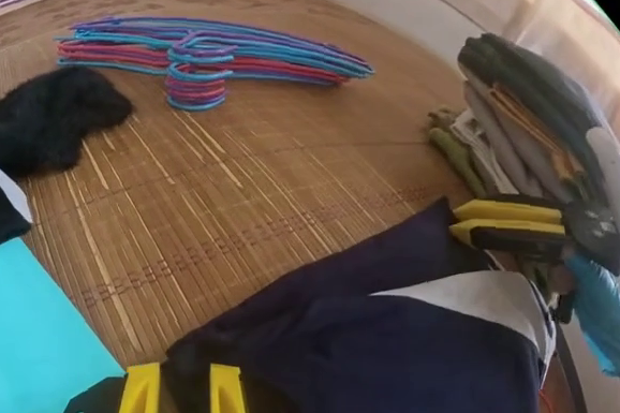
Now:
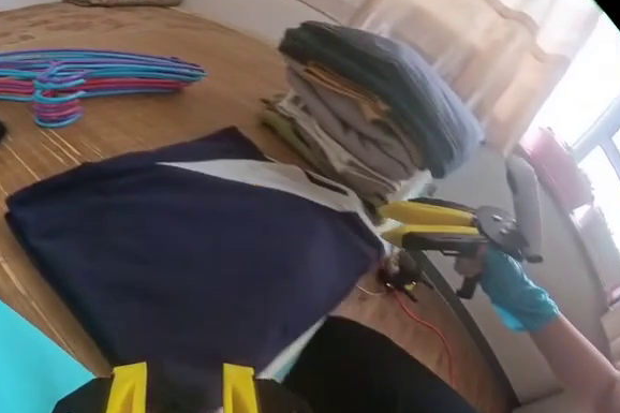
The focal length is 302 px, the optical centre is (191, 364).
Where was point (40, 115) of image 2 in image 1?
[174, 94]
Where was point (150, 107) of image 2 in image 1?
[306, 101]
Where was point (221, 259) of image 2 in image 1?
[393, 342]
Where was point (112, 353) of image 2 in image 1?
out of view
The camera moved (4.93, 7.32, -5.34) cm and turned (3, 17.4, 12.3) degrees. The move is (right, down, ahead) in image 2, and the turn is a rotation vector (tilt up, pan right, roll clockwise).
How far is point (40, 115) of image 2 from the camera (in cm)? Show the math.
Same point in image 1: (174, 94)
Lens distortion: too large to triangulate
Depth ≈ 30.4 cm
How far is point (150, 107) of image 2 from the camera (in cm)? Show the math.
Same point in image 1: (306, 101)
Lens distortion: too large to triangulate
Depth ≈ 40.6 cm
